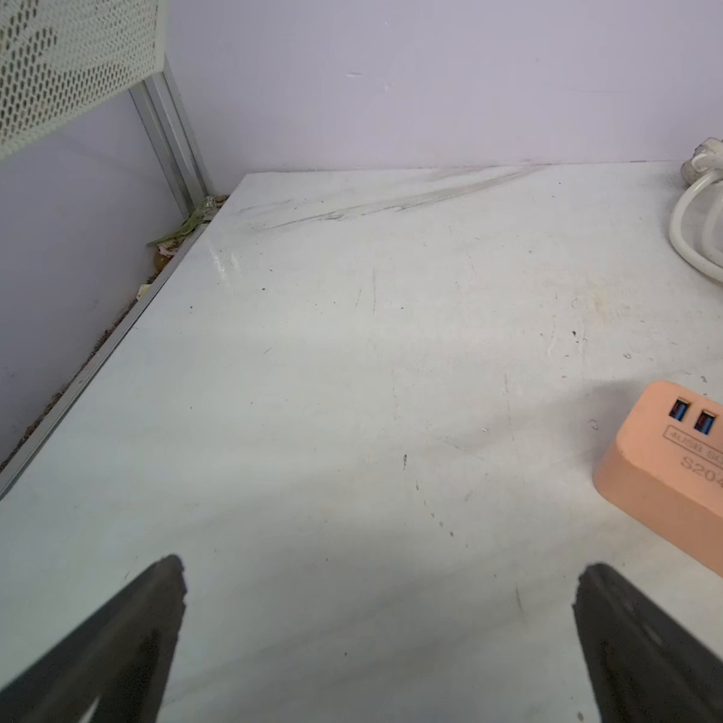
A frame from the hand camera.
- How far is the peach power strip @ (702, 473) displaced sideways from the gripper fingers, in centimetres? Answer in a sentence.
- I need to move sideways to line up with the peach power strip @ (702, 473), and the move is 12.2 centimetres right.
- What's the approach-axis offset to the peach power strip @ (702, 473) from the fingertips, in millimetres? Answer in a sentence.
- The gripper's remaining advance to be level with the peach power strip @ (702, 473) is 58 millimetres.
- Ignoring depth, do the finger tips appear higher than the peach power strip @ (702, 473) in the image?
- No.
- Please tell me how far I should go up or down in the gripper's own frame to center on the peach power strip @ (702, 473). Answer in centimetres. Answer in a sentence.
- The TCP, moving up or down in the end effector's frame to center on the peach power strip @ (702, 473), needs to go 2.0 centimetres down.
